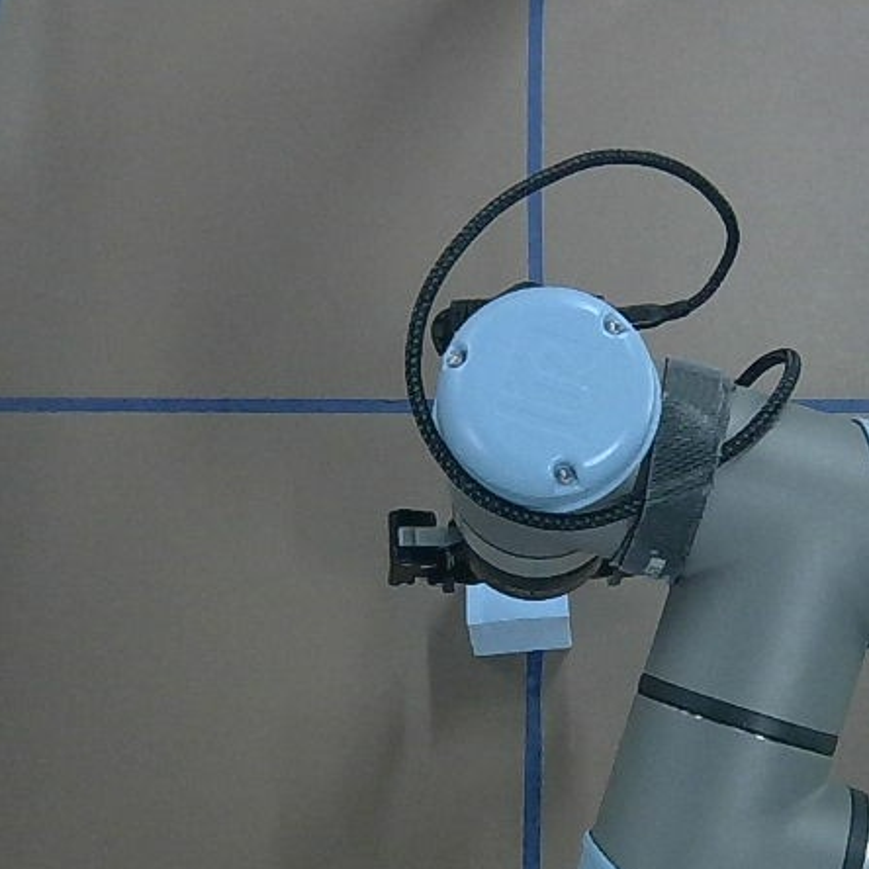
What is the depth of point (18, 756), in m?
0.816
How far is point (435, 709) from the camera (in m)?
0.827
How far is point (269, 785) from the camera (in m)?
0.810
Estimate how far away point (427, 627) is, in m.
0.847
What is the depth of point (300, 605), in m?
0.851
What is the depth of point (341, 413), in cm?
89.7
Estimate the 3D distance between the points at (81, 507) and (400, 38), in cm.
42.2
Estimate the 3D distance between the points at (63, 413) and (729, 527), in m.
0.578
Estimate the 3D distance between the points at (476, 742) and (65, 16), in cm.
61.9
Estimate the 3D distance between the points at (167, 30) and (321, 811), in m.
0.597
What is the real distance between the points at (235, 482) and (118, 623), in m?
0.116
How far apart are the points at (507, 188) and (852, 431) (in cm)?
53.2
